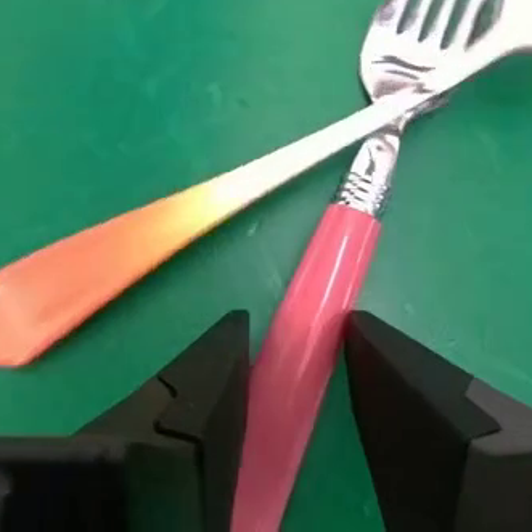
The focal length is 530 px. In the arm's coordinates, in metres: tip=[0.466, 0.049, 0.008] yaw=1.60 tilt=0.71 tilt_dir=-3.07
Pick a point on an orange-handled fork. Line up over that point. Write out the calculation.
Orange-handled fork: pixel (84, 267)
Spot straight below the gripper: (299, 334)
Gap right in the image ≈ -0.045 m
Gap up in the image ≈ 0.013 m
Image right, in the arm's axes = (cos(yaw), sin(yaw)) = (cos(1.60), sin(1.60)) = (-0.029, 1.000)
Image up, in the arm's axes = (-sin(yaw), cos(yaw)) = (-1.000, -0.029)
Move = gap right × image right + gap up × image up = -0.045 × (-0.029, 1.000) + 0.013 × (-1.000, -0.029) = (-0.012, -0.045) m
New position = tip + move = (0.466, 0.049) + (-0.012, -0.045) = (0.454, 0.004) m
Length of the move = √((-0.012)² + (-0.045)²) = 0.047 m
Already lined up (within 0.02 m)? 0.047 ≥ 0.02, so no
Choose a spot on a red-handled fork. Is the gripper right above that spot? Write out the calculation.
Red-handled fork: pixel (315, 290)
Spot straight below the gripper: (299, 334)
Gap right in the image ≈ 0.004 m
Gap up in the image ≈ 0.009 m
Image right, in the arm's axes = (cos(yaw), sin(yaw)) = (cos(1.60), sin(1.60)) = (-0.029, 1.000)
Image up, in the arm's axes = (-sin(yaw), cos(yaw)) = (-1.000, -0.029)
Move = gap right × image right + gap up × image up = 0.004 × (-0.029, 1.000) + 0.009 × (-1.000, -0.029) = (-0.009, 0.004) m
New position = tip + move = (0.466, 0.049) + (-0.009, 0.004) = (0.457, 0.053) m
Length of the move = √((-0.009)² + 0.004²) = 0.010 m
Lined up (within 0.02 m)? 0.010 < 0.02, so yes
